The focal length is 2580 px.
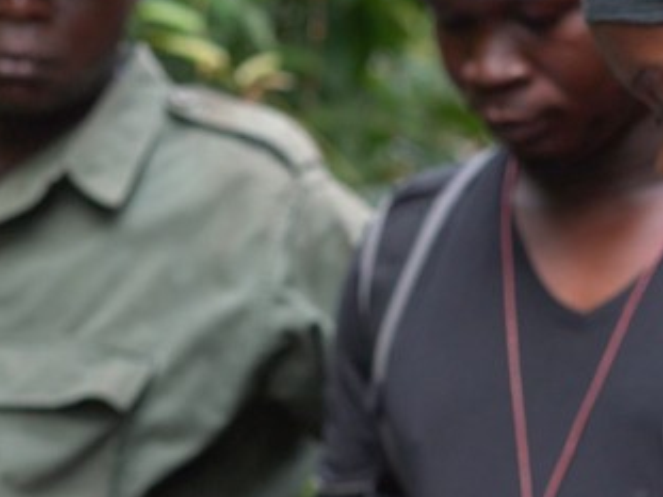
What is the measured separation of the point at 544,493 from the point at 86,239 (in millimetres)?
958

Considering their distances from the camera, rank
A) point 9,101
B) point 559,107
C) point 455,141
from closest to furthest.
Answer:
point 559,107, point 9,101, point 455,141

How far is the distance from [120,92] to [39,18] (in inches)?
8.3

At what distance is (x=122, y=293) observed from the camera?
12.1ft

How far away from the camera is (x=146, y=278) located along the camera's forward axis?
12.1 feet

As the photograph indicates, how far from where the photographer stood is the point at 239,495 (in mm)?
3665

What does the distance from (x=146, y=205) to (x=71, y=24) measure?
282mm

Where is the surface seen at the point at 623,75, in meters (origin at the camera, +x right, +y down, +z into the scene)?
(0.27, -0.16, 2.44)

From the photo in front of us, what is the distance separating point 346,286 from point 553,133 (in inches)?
15.3

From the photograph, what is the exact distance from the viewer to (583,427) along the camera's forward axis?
3.02 meters

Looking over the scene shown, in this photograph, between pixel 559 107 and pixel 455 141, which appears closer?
pixel 559 107

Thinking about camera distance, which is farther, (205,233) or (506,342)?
(205,233)

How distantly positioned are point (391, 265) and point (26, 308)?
66 centimetres

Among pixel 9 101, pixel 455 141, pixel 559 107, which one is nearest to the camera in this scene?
pixel 559 107

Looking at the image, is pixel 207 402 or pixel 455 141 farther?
pixel 455 141

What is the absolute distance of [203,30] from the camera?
4.69 meters

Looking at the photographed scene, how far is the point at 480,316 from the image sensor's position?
3164 millimetres

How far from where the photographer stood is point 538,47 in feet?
10.1

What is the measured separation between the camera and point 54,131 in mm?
3773

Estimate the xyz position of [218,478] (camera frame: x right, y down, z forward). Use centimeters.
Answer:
(-16, 33, 365)

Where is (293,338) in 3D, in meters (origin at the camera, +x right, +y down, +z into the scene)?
(-0.05, 0.13, 3.62)

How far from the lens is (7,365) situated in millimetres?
3632

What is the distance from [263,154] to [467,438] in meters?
0.79
